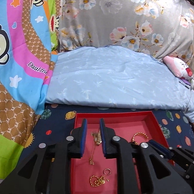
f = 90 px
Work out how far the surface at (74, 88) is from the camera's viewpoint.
34.5 centimetres.
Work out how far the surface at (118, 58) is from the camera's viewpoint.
72.8 centimetres.
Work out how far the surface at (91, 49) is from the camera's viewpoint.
84.9 centimetres.
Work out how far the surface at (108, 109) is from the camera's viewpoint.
32.3 centimetres.
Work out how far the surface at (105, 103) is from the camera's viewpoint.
31.0 centimetres.
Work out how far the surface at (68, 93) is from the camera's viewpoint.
32.4 centimetres.
